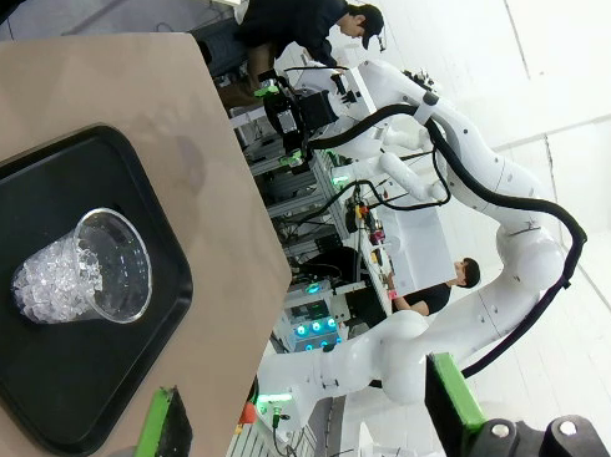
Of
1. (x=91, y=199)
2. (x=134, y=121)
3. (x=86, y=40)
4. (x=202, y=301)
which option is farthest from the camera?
(x=202, y=301)

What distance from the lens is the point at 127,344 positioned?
1.526 feet

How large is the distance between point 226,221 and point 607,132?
14.031 feet

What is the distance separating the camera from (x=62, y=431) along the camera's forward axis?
1.114ft

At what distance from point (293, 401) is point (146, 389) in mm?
516

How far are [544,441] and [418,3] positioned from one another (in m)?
4.033

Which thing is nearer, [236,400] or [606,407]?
[236,400]

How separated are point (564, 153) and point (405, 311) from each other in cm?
376.4

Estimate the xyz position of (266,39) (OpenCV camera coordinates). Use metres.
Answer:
(-0.218, -1.076, 2.392)

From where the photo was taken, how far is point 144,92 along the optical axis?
2.090 feet

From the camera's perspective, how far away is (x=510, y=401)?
9.434ft

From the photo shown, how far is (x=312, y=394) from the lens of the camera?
91.8cm

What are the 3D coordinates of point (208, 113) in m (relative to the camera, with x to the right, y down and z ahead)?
(-0.188, -0.227, 0.852)

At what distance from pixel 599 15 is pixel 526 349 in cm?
305.4

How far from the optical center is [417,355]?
32.26 inches

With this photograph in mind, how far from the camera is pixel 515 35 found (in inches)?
134.88

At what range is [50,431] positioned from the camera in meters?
0.327

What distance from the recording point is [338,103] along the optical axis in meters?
0.679

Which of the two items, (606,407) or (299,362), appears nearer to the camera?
(299,362)

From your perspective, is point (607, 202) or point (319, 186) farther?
point (607, 202)

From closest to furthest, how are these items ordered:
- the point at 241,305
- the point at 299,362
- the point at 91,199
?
the point at 91,199 → the point at 241,305 → the point at 299,362

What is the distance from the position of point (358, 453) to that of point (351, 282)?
73.97 inches

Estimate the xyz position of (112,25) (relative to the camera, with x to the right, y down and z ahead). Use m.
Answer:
(-0.987, -1.069, 2.029)
